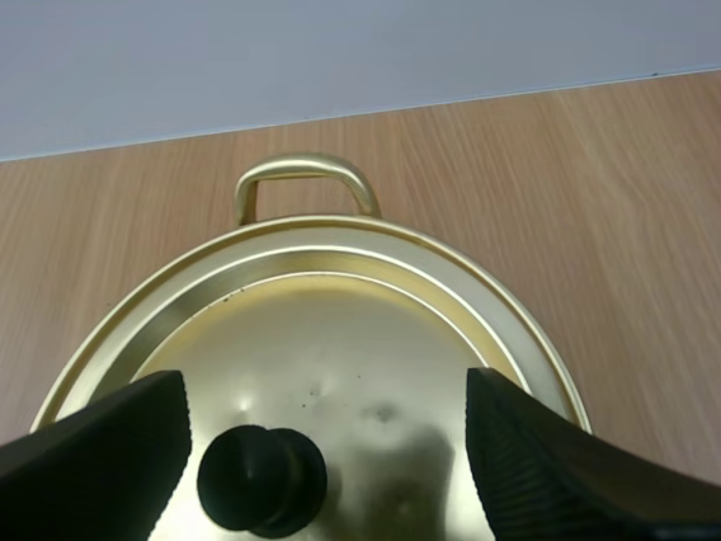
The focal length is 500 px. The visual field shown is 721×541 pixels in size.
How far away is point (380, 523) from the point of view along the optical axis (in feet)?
0.439

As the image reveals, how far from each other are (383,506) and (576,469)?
0.085 metres

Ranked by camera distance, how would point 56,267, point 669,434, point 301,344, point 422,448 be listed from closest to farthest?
point 422,448, point 301,344, point 669,434, point 56,267

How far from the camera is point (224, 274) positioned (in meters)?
0.172

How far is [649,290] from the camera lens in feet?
0.738

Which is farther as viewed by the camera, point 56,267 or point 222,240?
point 56,267

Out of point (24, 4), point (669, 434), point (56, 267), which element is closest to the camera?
point (669, 434)

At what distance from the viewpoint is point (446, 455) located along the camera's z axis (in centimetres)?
13.9

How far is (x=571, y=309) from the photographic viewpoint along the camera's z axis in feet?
0.744

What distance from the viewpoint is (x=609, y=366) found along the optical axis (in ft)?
0.697

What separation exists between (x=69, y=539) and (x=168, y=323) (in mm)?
94

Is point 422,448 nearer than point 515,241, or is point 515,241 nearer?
point 422,448

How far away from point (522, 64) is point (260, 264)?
7.81 inches

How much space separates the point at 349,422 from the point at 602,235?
168 millimetres

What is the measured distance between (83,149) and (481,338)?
0.969 feet

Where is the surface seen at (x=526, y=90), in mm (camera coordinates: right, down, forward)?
(99, -108, 289)

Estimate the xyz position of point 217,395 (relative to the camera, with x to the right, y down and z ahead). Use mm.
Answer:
(-45, 39, 157)

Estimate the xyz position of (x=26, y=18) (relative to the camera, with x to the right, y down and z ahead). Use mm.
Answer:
(-161, -122, 241)

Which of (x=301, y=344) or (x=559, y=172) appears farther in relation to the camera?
(x=559, y=172)

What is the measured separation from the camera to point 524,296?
0.233 m

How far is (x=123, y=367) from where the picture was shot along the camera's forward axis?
163mm

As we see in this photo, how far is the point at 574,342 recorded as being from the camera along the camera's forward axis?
0.721ft

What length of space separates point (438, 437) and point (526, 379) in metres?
0.031
